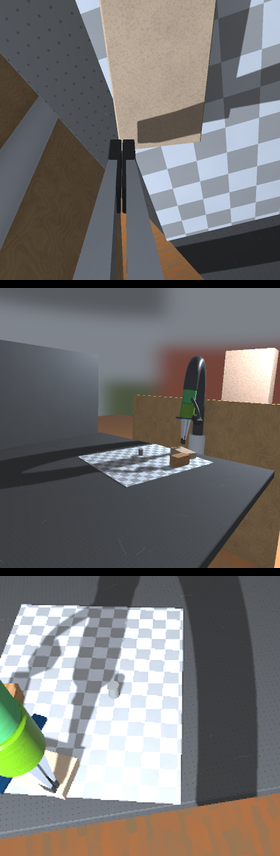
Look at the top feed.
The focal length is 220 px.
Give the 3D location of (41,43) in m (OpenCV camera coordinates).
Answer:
(-0.061, -0.059, 0.130)

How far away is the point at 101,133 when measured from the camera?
17.0cm

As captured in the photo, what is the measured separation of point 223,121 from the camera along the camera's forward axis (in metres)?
0.174

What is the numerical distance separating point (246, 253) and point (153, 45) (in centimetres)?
30.9

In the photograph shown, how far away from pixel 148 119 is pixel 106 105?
0.038 m

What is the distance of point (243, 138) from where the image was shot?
18.6cm

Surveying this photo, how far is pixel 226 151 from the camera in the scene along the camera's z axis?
0.192m

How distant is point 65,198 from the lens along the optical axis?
2.019 ft

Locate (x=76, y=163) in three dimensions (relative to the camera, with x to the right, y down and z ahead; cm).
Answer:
(-22.9, 8.5, 76.5)

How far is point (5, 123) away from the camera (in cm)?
53.6

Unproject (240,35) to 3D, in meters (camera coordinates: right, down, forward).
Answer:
(0.063, -0.066, 0.139)

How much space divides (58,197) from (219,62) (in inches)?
22.24

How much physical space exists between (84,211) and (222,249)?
483 mm

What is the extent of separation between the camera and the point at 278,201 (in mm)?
240

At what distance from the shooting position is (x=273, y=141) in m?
0.191

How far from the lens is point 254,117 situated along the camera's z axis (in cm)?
17.5

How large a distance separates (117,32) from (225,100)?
0.097 meters
